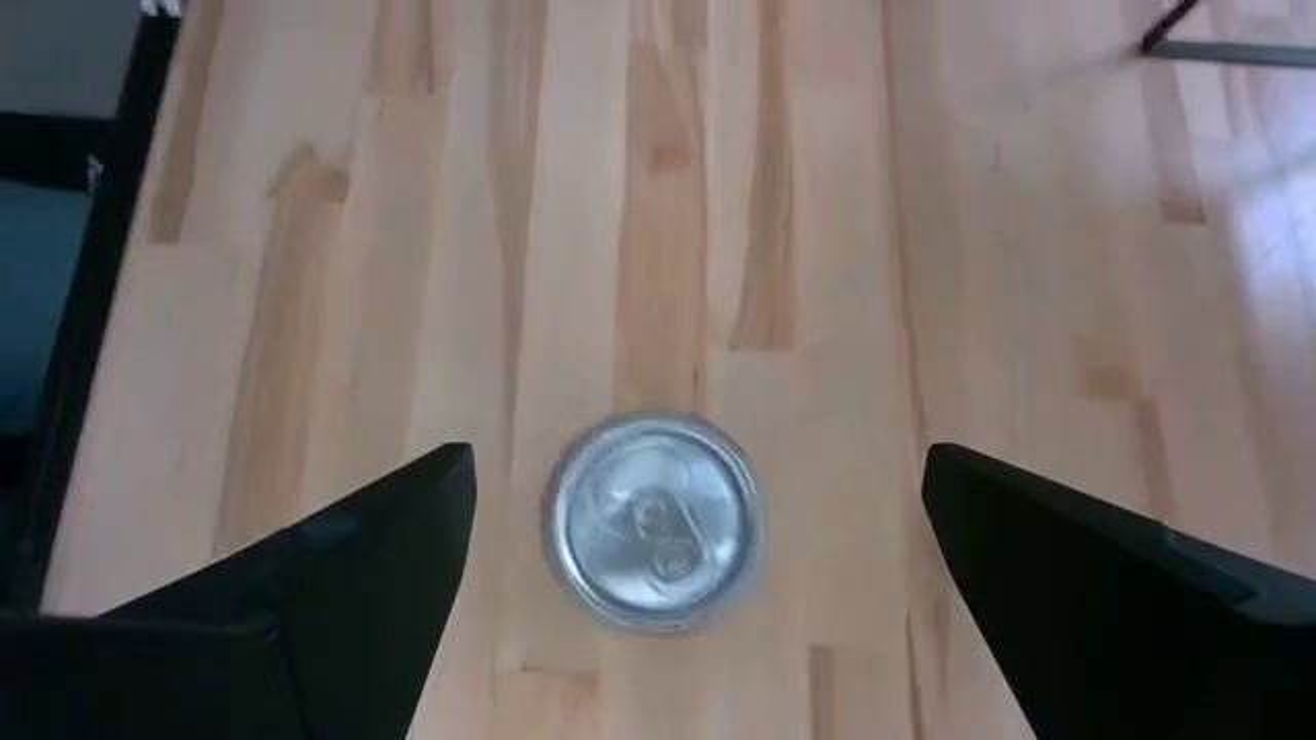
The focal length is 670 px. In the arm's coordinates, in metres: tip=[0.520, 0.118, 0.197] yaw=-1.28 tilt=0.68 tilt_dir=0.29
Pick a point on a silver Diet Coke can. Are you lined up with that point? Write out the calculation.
Silver Diet Coke can: at (656, 521)
Where the gripper would land if it went straight down: (694, 514)
Offset right in the image: about -0.010 m
Offset up in the image: about -0.001 m
Image right, in the arm's axes = (cos(yaw), sin(yaw)) = (cos(-1.28), sin(-1.28)) = (0.287, -0.958)
Image up, in the arm's axes = (-sin(yaw), cos(yaw)) = (0.958, 0.287)
Move = offset right * image right + offset up * image up = -0.010 * (0.287, -0.958) + (-0.001) * (0.958, 0.287) = (-0.004, 0.009) m
Target = tip + move = (0.520, 0.118) + (-0.004, 0.009) = (0.516, 0.127) m
Length of the move = sqrt((-0.004)^2 + 0.009^2) = 0.010 m
Lined up (within 0.02 m)? 0.010 < 0.02, so yes
